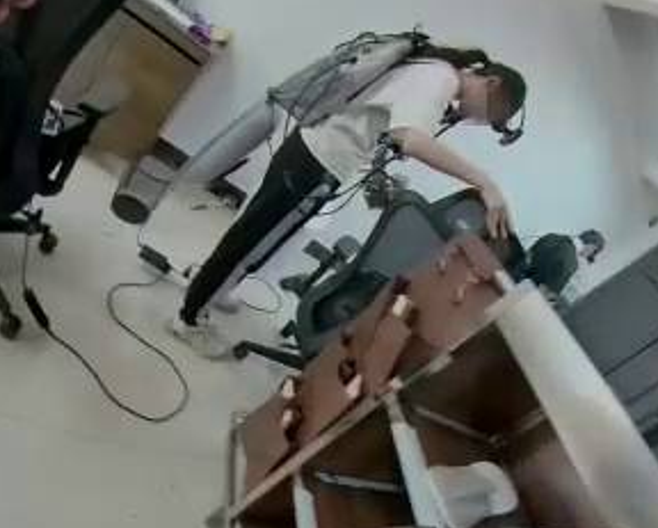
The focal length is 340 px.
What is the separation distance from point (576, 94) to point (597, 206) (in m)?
1.097

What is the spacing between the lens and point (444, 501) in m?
0.404

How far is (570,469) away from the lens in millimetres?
548

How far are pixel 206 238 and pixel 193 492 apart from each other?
138.4 centimetres

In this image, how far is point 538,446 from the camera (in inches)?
25.43

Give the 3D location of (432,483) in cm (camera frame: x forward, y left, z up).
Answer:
(43.3, -13.6, -32.6)

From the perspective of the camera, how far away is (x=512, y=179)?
2.345 m

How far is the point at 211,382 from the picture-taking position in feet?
4.457

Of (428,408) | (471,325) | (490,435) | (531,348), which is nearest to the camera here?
(531,348)

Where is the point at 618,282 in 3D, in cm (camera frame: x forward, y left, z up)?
(86.3, -91.2, -0.9)

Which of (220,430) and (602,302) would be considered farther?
(220,430)

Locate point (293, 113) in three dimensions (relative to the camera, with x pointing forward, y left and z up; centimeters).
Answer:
(116.9, 12.9, 47.9)

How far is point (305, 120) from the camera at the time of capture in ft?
3.784

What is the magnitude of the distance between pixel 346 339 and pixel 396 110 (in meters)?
0.668

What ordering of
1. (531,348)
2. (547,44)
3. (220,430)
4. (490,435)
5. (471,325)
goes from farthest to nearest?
(547,44), (220,430), (490,435), (471,325), (531,348)

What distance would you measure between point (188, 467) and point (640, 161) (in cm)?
373.1

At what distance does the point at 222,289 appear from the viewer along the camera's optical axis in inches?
53.94

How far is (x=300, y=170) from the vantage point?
45.10 inches

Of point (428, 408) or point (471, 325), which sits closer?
point (471, 325)

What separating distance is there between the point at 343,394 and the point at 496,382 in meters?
0.316

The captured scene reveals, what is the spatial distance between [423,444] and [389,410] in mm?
87

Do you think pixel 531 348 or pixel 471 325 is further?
pixel 471 325

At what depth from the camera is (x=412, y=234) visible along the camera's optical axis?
1054 millimetres
